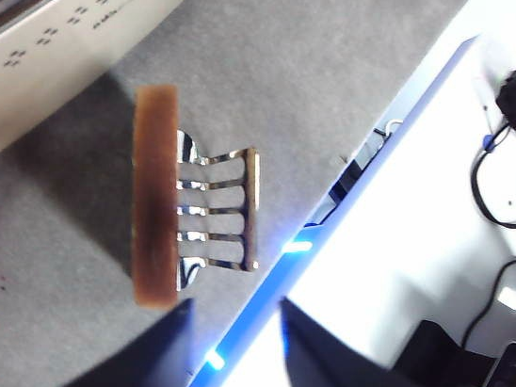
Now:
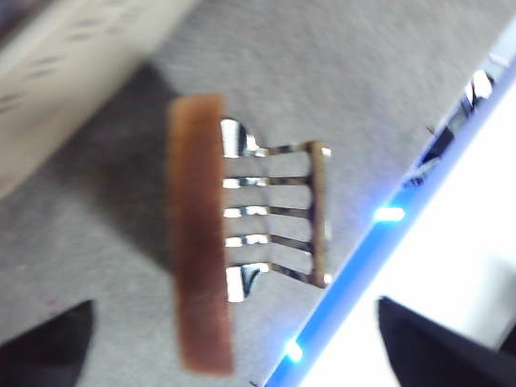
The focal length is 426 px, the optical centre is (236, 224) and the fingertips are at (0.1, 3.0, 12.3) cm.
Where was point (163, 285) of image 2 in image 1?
[109, 271]
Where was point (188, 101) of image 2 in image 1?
[151, 85]
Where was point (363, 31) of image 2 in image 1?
[291, 73]
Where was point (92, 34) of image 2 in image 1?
[76, 22]
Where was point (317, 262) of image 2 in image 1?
[248, 251]
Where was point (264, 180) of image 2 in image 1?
[205, 185]
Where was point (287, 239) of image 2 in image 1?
[223, 235]
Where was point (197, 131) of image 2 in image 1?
[158, 109]
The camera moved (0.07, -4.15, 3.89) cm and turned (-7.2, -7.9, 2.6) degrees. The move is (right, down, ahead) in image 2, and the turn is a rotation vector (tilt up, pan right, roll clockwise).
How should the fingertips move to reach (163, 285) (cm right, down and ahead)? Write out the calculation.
In image 1: (109, 271)
Lens distortion: small
With the camera's turn undone = (109, 271) rotated by (7.2, 7.9, -2.6) degrees = (172, 221)
Shift in y = 221 - 285 = -64 px
Pixels from centre = 221 - 224 = -3 px
Depth = (focal length · move down - pixels from centre · move ahead) / shift = (426 · (-4.15) - (-3) · 3.89) / (-64) = (-1767.9 - (-11.67)) / (-64) = -1756.23 / (-64) = 27.4 cm
Right of the camera = (x - centre x) · depth / focal length = (163 - 236) · 27.4 / 426 = -4.7 cm
Down from the camera = (y - centre y) · depth / focal length = (285 - 224) · 27.4 / 426 = 3.9 cm
From the fingertips = (right, down, depth) - fingertips = (-4.7, 3.9, 27.4) - (0.1, 3.0, 12.3) = (-4.8, 0.9, 15.1) cm
Would closing now pinch that exact spot? no
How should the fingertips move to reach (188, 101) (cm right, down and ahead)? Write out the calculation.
In image 1: (151, 85)
Lens distortion: small
With the camera's turn undone = (151, 85) rotated by (7.2, 7.9, -2.6) degrees = (201, 29)
Shift in y = 29 - 101 = -72 px
Pixels from centre = 29 - 224 = -195 px
Depth = (focal length · move down - pixels from centre · move ahead) / shift = (426 · (-4.15) - (-195) · 3.89) / (-72) = (-1767.9 - (-758.55)) / (-72) = -1009.35 / (-72) = 14.0 cm
Right of the camera = (x - centre x) · depth / focal length = (188 - 236) · 14.0 / 426 = -1.6 cm
Down from the camera = (y - centre y) · depth / focal length = (101 - 224) · 14.0 / 426 = -4.0 cm
From the fingertips = (right, down, depth) - fingertips = (-1.6, -4.0, 14.0) - (0.1, 3.0, 12.3) = (-1.7, -7.0, 1.7) cm
Would closing now pinch that exact spot? no
